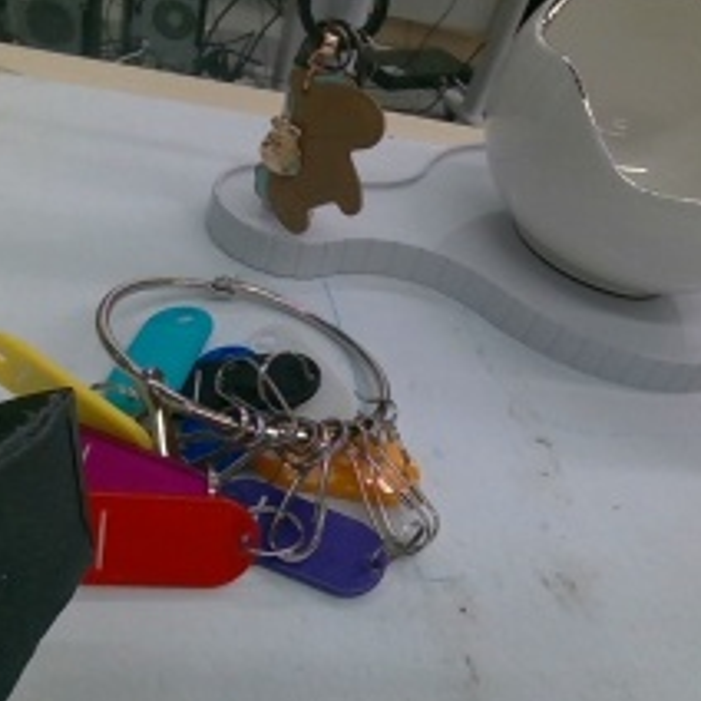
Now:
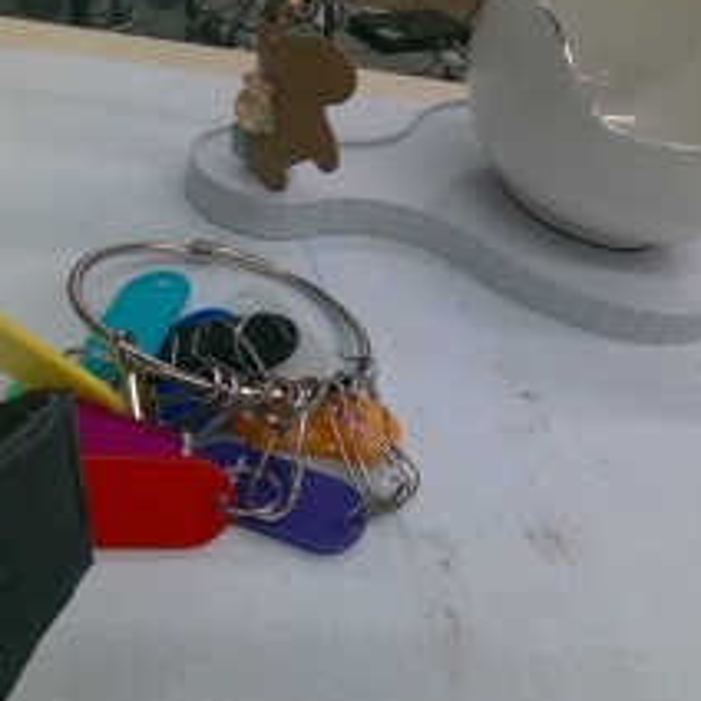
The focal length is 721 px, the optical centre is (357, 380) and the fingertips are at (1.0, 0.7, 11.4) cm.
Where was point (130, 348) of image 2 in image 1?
[158, 385]
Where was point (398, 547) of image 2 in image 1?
[417, 592]
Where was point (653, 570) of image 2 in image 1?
[666, 620]
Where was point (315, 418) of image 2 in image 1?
[337, 460]
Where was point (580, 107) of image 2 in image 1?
[597, 159]
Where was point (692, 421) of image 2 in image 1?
out of view
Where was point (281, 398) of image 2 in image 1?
[306, 439]
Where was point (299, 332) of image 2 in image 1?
[321, 372]
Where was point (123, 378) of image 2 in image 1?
[150, 414]
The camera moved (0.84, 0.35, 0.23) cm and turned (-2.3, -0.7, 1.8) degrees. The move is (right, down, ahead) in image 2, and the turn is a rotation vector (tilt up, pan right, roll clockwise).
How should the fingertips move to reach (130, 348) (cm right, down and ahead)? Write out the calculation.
In image 1: (158, 385)
Lens distortion: small
With the camera's turn undone = (158, 385) rotated by (2.3, 0.7, -1.8) degrees = (167, 362)
Parallax in x = 167 - 130 = 37 px
Pixels from centre = 167 - 357 = -190 px
Depth = (focal length × move right - pixels from centre × move ahead) / parallax = (721 × 0.84 - (-190) × 0.23) / 37 = (605.64 - (-43.7)) / 37 = 649.34 / 37 = 17.5 cm
Right of the camera = (x - centre x) × depth / focal length = (130 - 357) × 17.5 / 721 = -5.5 cm
Down from the camera = (y - centre y) × depth / focal length = (348 - 380) × 17.5 / 721 = -0.8 cm
From the fingertips = (right, down, depth) - fingertips = (-5.5, -0.8, 17.5) - (1.0, 0.7, 11.4) = (-6.5, -1.5, 6.1) cm
Would closing now pinch that exact spot? no
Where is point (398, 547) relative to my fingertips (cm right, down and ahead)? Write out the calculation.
In image 1: (417, 592)
Lens distortion: small
With the camera's turn undone = (417, 592) rotated by (2.3, 0.7, -1.8) degrees = (431, 559)
Parallax in x = 431 - 398 = 33 px
Pixels from centre = 431 - 357 = 74 px
Depth = (focal length × move right - pixels from centre × move ahead) / parallax = (721 × 0.84 - 74 × 0.23) / 33 = (605.64 - 17.02) / 33 = 588.62 / 33 = 17.8 cm
Right of the camera = (x - centre x) × depth / focal length = (398 - 357) × 17.8 / 721 = 1.0 cm
Down from the camera = (y - centre y) × depth / focal length = (547 - 380) × 17.8 / 721 = 4.1 cm
From the fingertips = (right, down, depth) - fingertips = (1.0, 4.1, 17.8) - (1.0, 0.7, 11.4) = (0.0, 3.4, 6.4) cm
Would closing now pinch that exact spot? no
